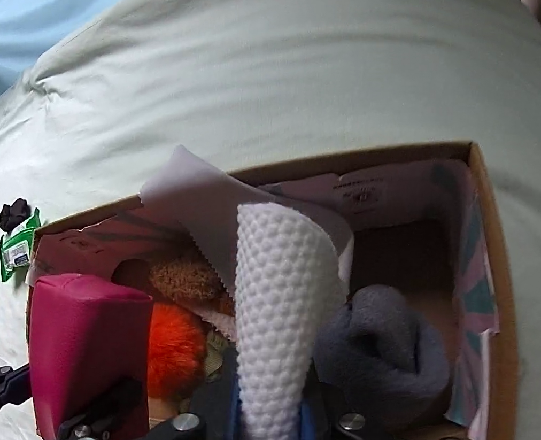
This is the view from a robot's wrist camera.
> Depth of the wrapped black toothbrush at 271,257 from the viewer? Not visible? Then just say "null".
null
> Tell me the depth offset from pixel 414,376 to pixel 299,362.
about -5.2 centimetres
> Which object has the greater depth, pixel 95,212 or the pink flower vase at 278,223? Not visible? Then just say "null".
null
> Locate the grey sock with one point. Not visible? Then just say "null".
387,344
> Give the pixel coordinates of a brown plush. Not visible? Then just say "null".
185,277
